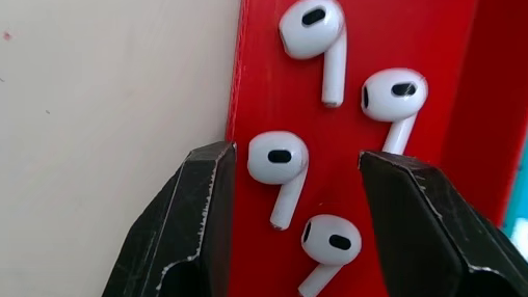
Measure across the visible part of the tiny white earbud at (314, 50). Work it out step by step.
Real size ≈ 1.7 cm
Endpoints: (286, 50), (346, 50)
Size in the image = 346 - 286 = 60 px
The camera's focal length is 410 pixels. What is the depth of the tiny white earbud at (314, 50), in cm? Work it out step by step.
Distance from the camera = focal length * real size / size in the image = 410 * 1.7 / 60 = 11.6 cm
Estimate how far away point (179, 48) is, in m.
0.117
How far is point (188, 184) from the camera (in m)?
0.076
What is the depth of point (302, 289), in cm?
13.2
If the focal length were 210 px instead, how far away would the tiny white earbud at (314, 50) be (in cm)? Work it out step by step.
Distance from the camera = focal length * real size / size in the image = 210 * 1.7 / 60 = 6.0 cm
